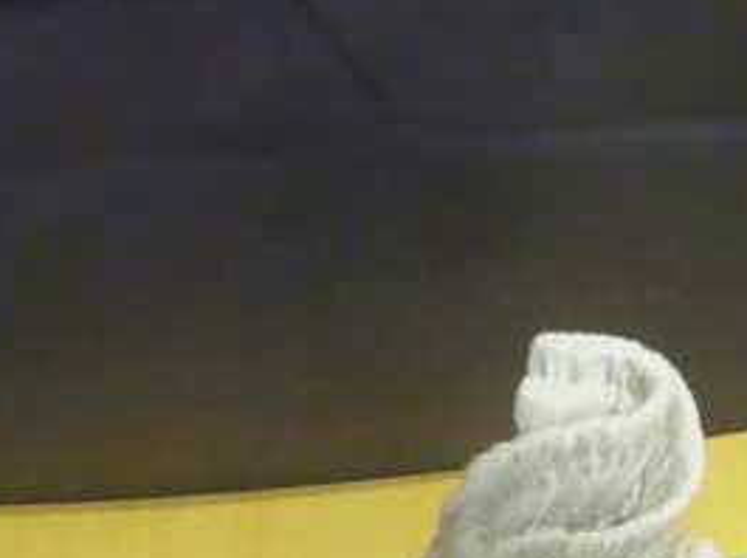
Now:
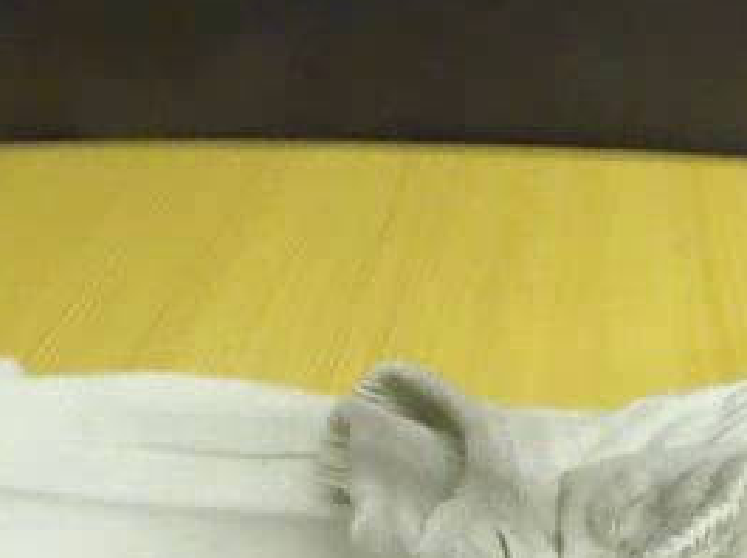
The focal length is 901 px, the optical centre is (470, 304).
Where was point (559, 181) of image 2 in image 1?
[127, 532]
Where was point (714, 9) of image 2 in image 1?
[198, 384]
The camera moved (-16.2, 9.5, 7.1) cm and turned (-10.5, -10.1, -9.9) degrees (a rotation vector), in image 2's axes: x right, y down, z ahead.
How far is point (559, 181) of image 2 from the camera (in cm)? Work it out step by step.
Same point in image 1: (127, 532)
Lens distortion: too large to triangulate
Estimated depth ~ 42.9 cm
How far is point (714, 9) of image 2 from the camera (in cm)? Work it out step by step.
Same point in image 1: (198, 384)
Lens distortion: too large to triangulate
Estimated depth ~ 36.6 cm
